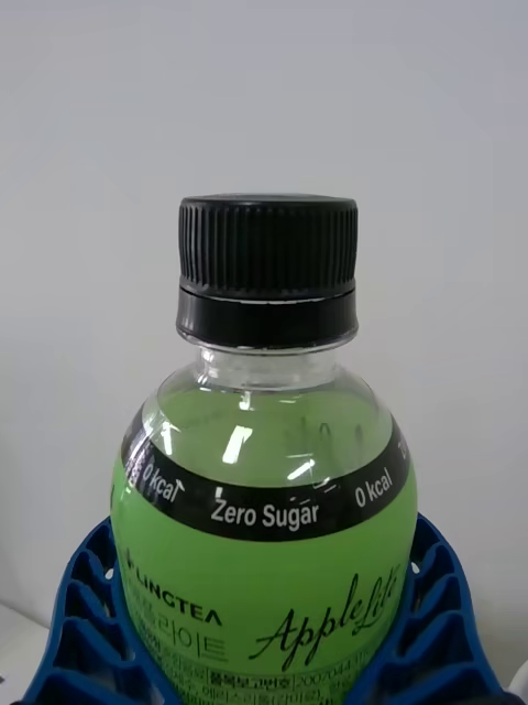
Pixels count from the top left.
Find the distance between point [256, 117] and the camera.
0.311 m
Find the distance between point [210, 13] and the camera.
0.315 m
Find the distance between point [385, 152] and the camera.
0.274 m
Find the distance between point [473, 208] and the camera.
0.255 m
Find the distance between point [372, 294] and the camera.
0.295 m
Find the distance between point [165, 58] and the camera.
0.336 m
